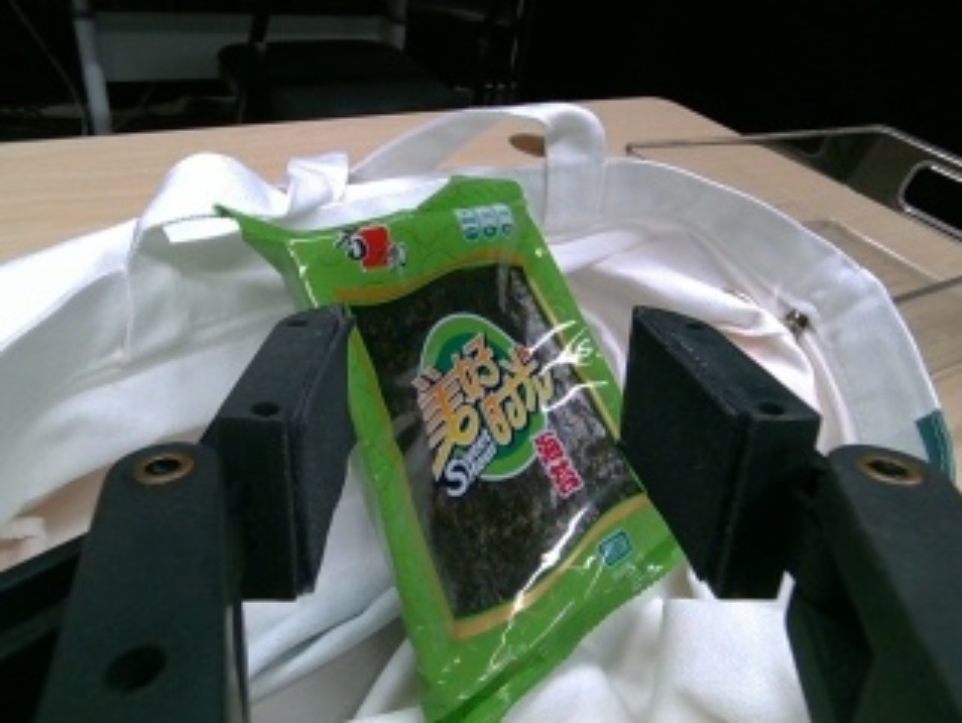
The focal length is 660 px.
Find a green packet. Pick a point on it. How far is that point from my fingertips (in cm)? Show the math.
Where the fingertips would meet: at (506, 371), depth ~ 11.2 cm
Green packet: at (530, 539), depth ~ 18.7 cm
Forward = object depth - fingertip depth = 18.7 - 11.2 = 7.5 cm
Right of the fingertips ~ 1.4 cm
Down from the fingertips ~ 4.9 cm
Distance = sqrt(forward**2 + right**2 + down**2) = sqrt(7.5**2 + 1.4**2 + 4.9**2) = 9.1 cm
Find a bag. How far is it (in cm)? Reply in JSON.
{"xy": [25, 370], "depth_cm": 13.8}
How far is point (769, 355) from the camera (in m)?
0.245
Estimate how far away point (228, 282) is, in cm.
20.3
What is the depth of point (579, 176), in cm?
26.1
